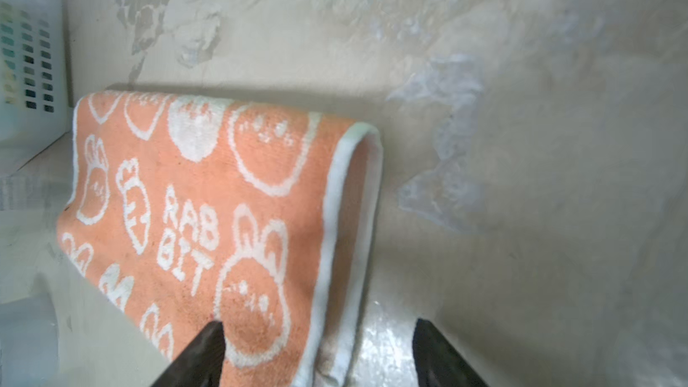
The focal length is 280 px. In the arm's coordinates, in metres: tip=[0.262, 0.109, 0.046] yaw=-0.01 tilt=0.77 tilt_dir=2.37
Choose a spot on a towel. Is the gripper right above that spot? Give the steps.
Towel: pixel (218, 216)
Going straight down, the gripper lands at: (354, 309)
Offset right in the picture ≈ -0.067 m
Offset up in the picture ≈ 0.034 m
Picture right, in the arm's axes = (cos(yaw), sin(yaw)) = (cos(-0.01), sin(-0.01)) = (1.000, -0.010)
Picture up, in the arm's axes = (-sin(yaw), cos(yaw)) = (0.010, 1.000)
Move = offset right × picture right + offset up × picture up = -0.067 × (1.000, -0.010) + 0.034 × (0.010, 1.000) = (-0.067, 0.035) m
New position = tip + move = (0.262, 0.109) + (-0.067, 0.035) = (0.195, 0.144) m
Length of the move = √((-0.067)² + 0.035²) = 0.076 m
Lined up (within 0.02 m)? 0.076 ≥ 0.02, so no
